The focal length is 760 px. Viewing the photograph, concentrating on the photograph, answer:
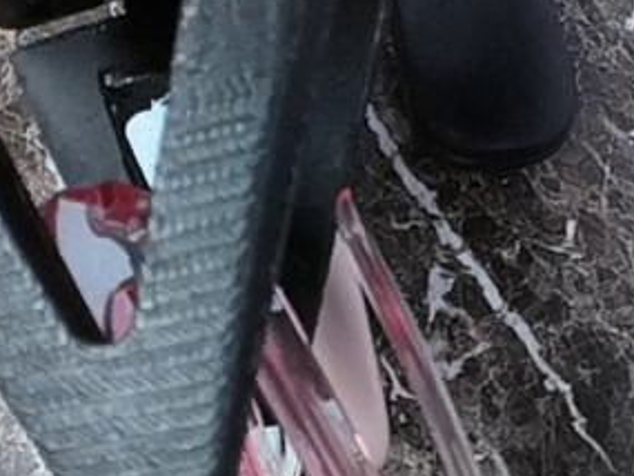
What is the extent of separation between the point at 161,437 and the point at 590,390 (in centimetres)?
21.8

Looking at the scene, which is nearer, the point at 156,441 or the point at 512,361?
the point at 156,441

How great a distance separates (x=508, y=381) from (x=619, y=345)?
44 mm

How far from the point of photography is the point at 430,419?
242 millimetres

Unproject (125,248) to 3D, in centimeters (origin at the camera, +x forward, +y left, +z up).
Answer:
(7.5, 1.9, -0.1)

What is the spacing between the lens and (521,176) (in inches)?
10.95

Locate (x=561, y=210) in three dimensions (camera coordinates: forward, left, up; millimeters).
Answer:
(273, -90, 11)

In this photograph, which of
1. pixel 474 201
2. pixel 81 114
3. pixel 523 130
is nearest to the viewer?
pixel 81 114

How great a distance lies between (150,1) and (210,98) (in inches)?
2.91

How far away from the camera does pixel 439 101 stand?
255 mm

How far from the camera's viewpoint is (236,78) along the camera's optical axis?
59 mm

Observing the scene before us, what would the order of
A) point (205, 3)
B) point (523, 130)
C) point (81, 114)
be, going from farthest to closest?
point (523, 130), point (81, 114), point (205, 3)

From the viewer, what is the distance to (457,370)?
252 mm

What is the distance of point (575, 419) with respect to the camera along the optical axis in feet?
0.804

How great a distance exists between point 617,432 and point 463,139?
0.375 feet

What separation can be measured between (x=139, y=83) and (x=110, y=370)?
0.077 m

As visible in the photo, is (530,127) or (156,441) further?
(530,127)

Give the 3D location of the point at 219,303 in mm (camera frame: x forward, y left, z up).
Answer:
(62, 8, -5)

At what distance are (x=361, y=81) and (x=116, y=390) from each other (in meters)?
0.072

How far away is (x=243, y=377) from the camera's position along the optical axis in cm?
6.3

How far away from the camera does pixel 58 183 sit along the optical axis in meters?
0.279

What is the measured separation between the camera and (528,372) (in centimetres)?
25.1
